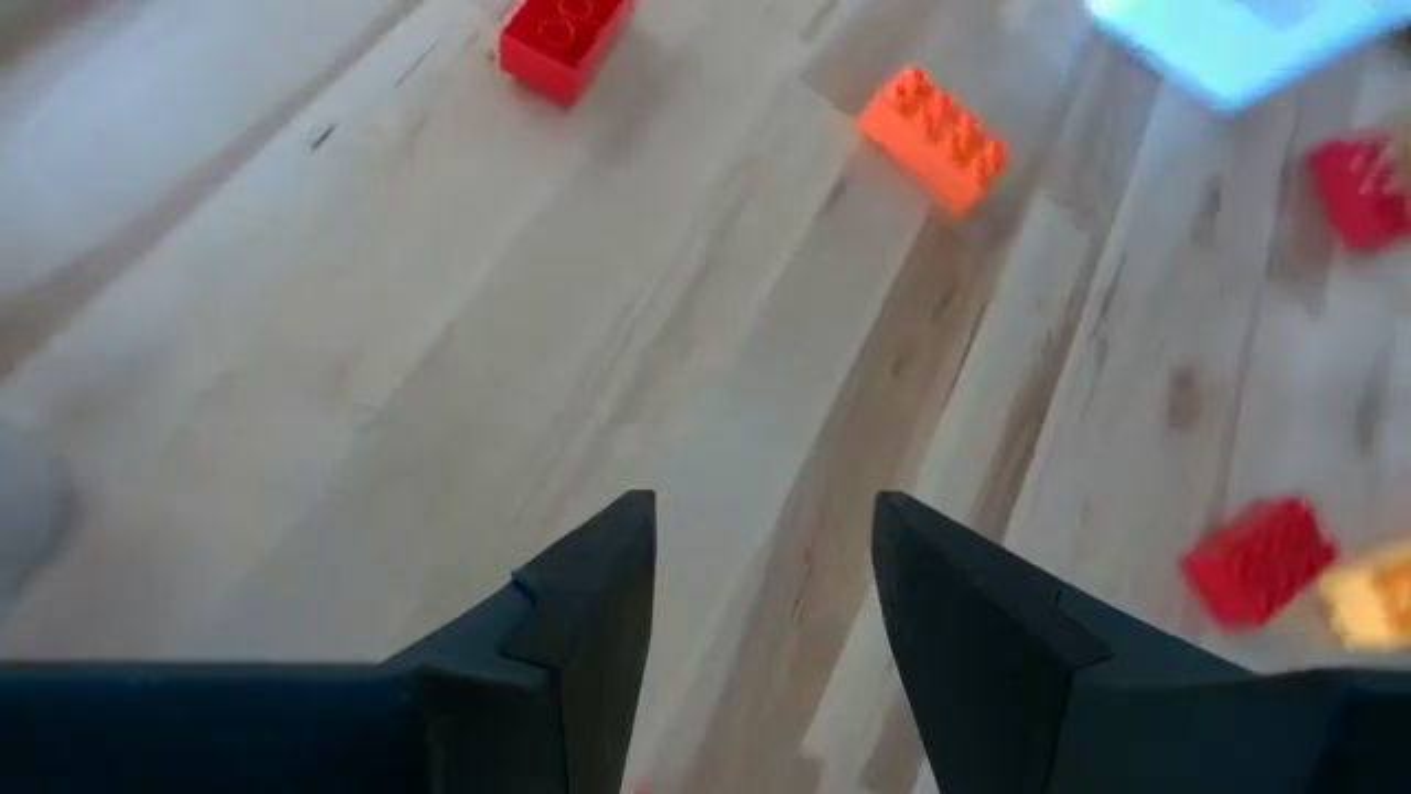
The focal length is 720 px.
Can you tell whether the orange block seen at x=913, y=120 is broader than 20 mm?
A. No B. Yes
B
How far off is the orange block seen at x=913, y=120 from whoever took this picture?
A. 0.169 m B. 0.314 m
B
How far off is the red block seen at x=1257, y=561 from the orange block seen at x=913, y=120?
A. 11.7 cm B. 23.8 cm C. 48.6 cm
B
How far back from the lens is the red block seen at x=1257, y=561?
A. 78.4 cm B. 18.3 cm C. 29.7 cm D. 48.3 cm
C
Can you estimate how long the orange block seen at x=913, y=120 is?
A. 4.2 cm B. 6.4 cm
B
